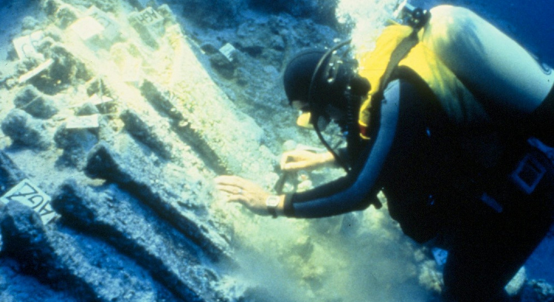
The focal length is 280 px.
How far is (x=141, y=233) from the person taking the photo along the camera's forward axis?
2178mm

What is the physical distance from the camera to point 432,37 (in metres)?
2.00

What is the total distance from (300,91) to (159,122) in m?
1.84

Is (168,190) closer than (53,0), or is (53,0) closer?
(168,190)

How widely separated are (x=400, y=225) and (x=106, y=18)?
18.8 ft

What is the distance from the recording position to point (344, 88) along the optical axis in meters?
1.92

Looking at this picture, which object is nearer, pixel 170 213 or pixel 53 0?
pixel 170 213

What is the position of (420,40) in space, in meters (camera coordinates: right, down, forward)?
(1.08, -0.83, 2.07)

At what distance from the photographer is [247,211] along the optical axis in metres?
3.30

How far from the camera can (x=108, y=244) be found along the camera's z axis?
211 cm

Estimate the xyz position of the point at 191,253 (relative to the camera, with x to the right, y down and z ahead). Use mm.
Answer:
(-769, 921, 2475)

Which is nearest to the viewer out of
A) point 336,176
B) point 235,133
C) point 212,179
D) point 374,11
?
point 212,179

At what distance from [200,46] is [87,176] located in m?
4.74

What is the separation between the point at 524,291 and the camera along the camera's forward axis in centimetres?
432

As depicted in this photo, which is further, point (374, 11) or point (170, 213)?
point (374, 11)

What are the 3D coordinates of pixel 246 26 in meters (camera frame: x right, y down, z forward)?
(-0.81, -3.26, 7.23)

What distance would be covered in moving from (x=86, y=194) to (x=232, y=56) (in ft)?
15.1

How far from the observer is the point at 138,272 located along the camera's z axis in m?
2.15

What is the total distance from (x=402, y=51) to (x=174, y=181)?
7.40 feet

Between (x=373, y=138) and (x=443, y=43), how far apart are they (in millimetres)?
885

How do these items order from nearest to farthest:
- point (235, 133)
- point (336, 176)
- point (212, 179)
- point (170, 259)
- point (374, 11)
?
point (170, 259)
point (212, 179)
point (235, 133)
point (336, 176)
point (374, 11)

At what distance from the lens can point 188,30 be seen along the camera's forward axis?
7.15 meters

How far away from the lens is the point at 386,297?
374cm
